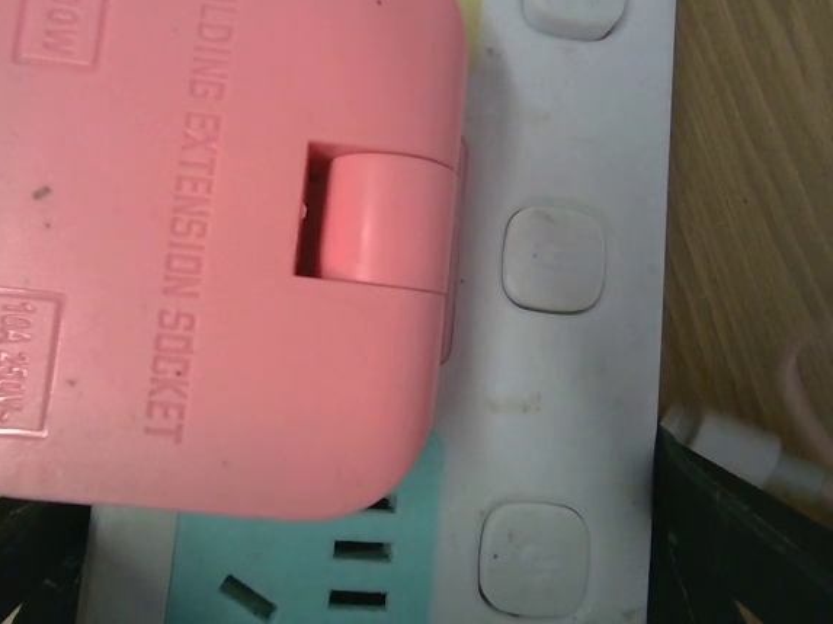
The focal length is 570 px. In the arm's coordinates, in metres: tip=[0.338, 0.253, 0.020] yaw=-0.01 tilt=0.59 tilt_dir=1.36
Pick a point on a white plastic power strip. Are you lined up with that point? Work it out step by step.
White plastic power strip: pixel (550, 376)
Spot straight below the gripper: (373, 472)
Error right in the picture ≈ 0.023 m
Error up in the picture ≈ 0.017 m
Picture right, in the arm's axes = (cos(yaw), sin(yaw)) = (cos(-0.01), sin(-0.01)) = (1.000, -0.010)
Picture up, in the arm's axes = (-sin(yaw), cos(yaw)) = (0.010, 1.000)
Move = error right × picture right + error up × picture up = 0.023 × (1.000, -0.010) + 0.017 × (0.010, 1.000) = (0.023, 0.017) m
New position = tip + move = (0.338, 0.253) + (0.023, 0.017) = (0.361, 0.270) m
Length of the move = √(0.023² + 0.017²) = 0.029 m
Lined up (within 0.02 m)? 0.029 ≥ 0.02, so no
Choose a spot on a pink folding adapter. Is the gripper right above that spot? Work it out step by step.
Pink folding adapter: pixel (182, 224)
Spot straight below the gripper: (373, 472)
Error right in the picture ≈ -0.024 m
Error up in the picture ≈ 0.034 m
Picture right, in the arm's axes = (cos(yaw), sin(yaw)) = (cos(-0.01), sin(-0.01)) = (1.000, -0.010)
Picture up, in the arm's axes = (-sin(yaw), cos(yaw)) = (0.010, 1.000)
Move = error right × picture right + error up × picture up = -0.024 × (1.000, -0.010) + 0.034 × (0.010, 1.000) = (-0.024, 0.034) m
New position = tip + move = (0.338, 0.253) + (-0.024, 0.034) = (0.314, 0.287) m
Length of the move = √((-0.024)² + 0.034²) = 0.042 m
Lined up (within 0.02 m)? 0.042 ≥ 0.02, so no
